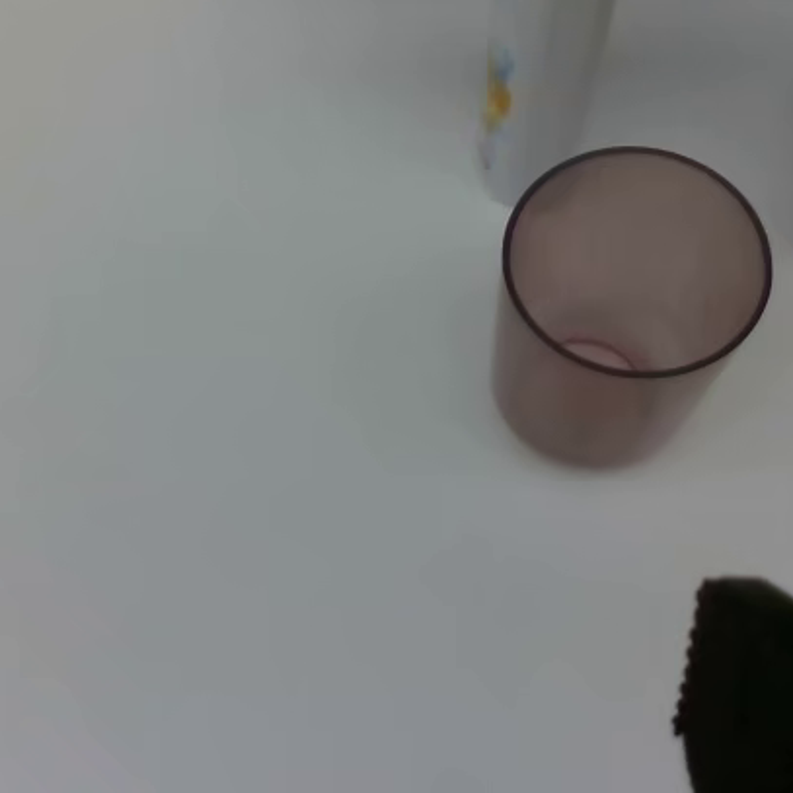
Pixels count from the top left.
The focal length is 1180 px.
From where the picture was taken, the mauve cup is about 351 mm away.
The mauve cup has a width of 63 mm.
